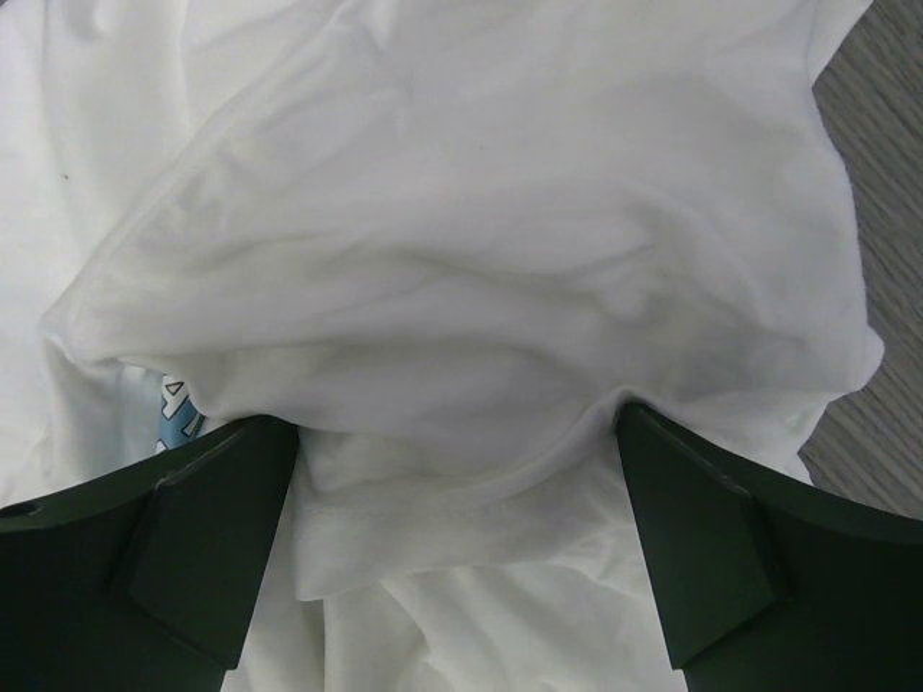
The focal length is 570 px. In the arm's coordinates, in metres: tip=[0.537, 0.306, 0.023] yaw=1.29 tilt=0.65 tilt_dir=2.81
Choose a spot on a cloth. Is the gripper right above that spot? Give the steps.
Cloth: at (424, 231)
Spot straight below the gripper: (453, 413)
Gap right in the picture ≈ -0.007 m
Gap up in the picture ≈ 0.048 m
Picture right, in the arm's axes = (cos(yaw), sin(yaw)) = (cos(1.29), sin(1.29)) = (0.277, 0.961)
Picture up, in the arm's axes = (-sin(yaw), cos(yaw)) = (-0.961, 0.277)
Move = gap right * picture right + gap up * picture up = -0.007 * (0.277, 0.961) + 0.048 * (-0.961, 0.277) = (-0.048, 0.007) m
New position = tip + move = (0.537, 0.306) + (-0.048, 0.007) = (0.489, 0.313) m
Distance to move = sqrt((-0.048)^2 + 0.007^2) = 0.049 m
Lined up (within 0.02 m)? 0.049 >= 0.02, so no
